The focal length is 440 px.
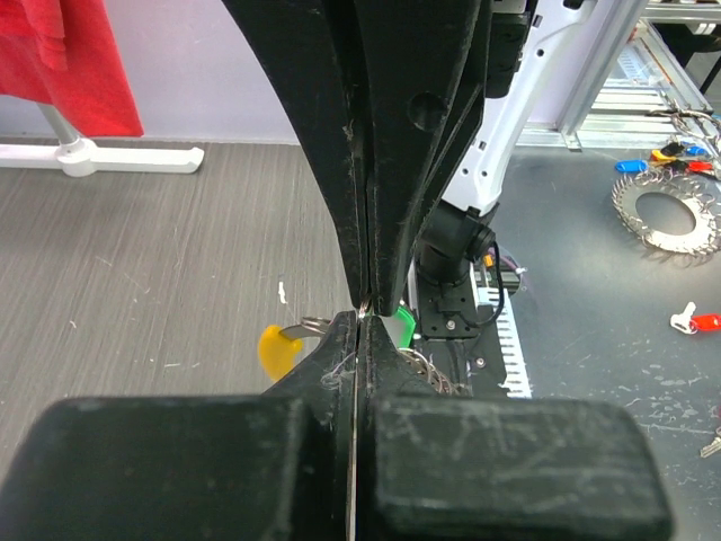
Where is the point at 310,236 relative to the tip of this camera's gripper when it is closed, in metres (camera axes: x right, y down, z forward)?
(-0.066, -0.066, 0.454)

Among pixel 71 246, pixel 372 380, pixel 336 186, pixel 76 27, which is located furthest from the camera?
pixel 71 246

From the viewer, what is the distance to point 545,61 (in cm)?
36.3

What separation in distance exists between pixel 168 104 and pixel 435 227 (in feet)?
1.644

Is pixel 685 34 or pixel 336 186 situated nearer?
pixel 336 186

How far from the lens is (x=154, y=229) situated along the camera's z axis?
59.9 cm

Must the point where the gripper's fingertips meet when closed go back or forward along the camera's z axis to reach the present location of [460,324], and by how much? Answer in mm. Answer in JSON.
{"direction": "forward", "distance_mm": 380}

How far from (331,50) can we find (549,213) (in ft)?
2.064

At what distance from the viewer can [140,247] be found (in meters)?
0.581

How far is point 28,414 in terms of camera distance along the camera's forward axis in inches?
17.95

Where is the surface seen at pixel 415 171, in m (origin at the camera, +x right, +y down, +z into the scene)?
(0.013, -0.024, 0.108)

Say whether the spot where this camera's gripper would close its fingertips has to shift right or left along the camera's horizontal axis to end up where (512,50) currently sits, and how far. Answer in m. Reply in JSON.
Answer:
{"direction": "right", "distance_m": 0.043}

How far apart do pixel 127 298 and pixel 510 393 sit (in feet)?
1.531

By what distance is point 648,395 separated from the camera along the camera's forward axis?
493mm

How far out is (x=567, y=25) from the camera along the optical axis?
33.6 cm

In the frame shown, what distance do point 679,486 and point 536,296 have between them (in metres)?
0.242

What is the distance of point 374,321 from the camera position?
134 mm

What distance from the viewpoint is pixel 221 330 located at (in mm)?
519

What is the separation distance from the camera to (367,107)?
10.4 centimetres

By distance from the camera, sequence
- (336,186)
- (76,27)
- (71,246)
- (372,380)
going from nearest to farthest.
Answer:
(372,380), (336,186), (76,27), (71,246)

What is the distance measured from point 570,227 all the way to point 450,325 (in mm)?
256

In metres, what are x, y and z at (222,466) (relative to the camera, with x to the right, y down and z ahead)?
(-0.010, 0.014, 0.032)

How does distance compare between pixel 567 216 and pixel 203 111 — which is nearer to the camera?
pixel 567 216

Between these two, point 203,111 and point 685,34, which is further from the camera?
point 685,34

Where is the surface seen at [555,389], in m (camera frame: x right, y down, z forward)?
(0.220, 0.132, 0.494)

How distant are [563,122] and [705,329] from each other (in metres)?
0.389

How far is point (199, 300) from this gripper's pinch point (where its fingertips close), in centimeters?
43.8
